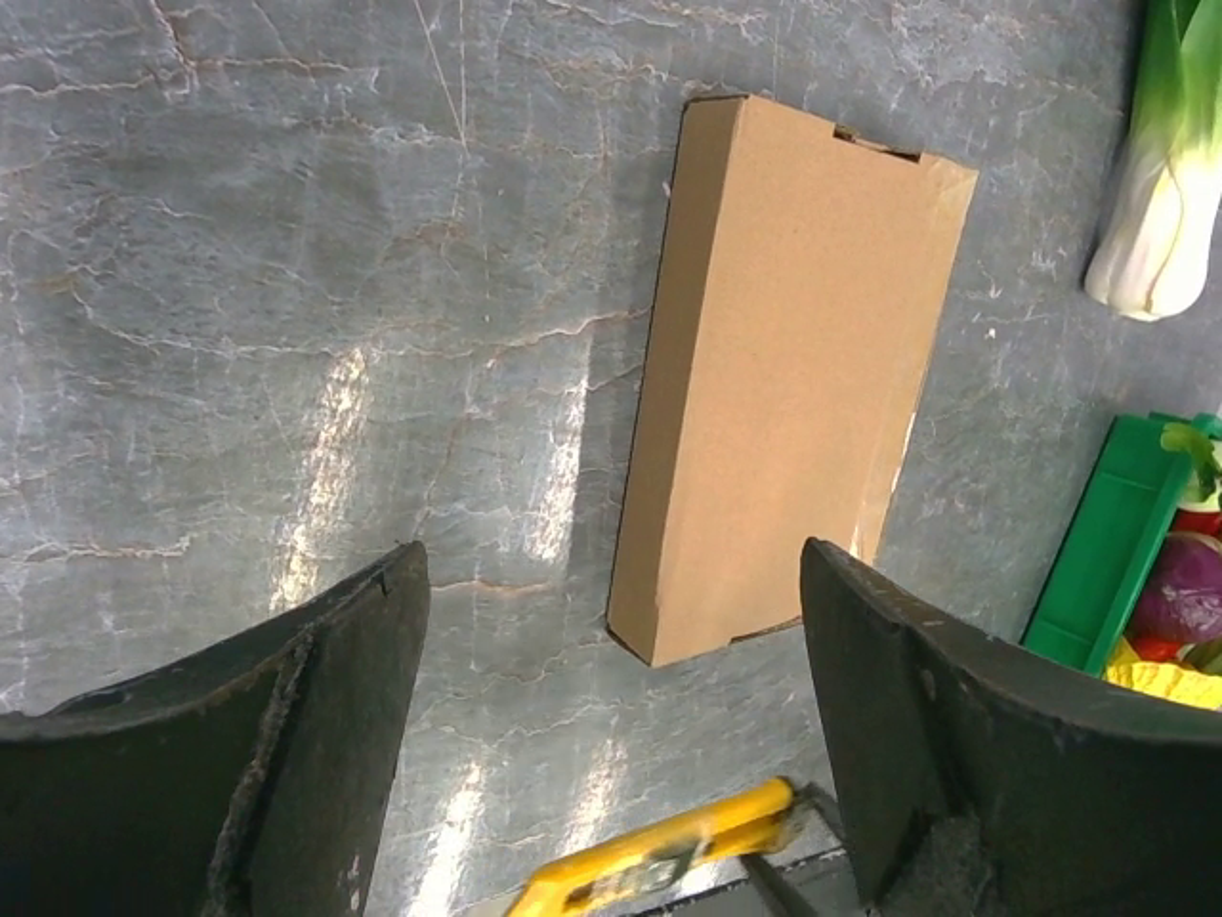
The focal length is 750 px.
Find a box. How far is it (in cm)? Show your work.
Location: (812, 237)
Opposite edges: (699, 652), (835, 127)
Span in the image = √((835 - 699)² + (652 - 127)²) = 542 px
Actual span ≈ 19.8 cm
Depth = focal length × actual span / span in the image = 750 × 19.8 / 542 = 27.4 cm
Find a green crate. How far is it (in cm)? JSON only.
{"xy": [1121, 520], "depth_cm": 55.4}
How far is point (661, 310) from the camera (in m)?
0.263
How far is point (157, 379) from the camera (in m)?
0.184
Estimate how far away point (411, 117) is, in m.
0.200
